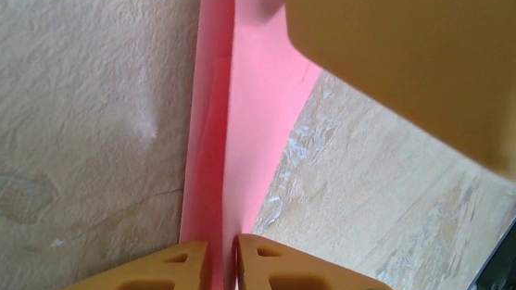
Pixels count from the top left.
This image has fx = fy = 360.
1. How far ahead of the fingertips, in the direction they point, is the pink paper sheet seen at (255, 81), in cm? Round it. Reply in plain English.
Around 1 centimeter forward.
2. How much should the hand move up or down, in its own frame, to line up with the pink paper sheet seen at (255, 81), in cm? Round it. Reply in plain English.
Moving 4 centimeters up aligns it.
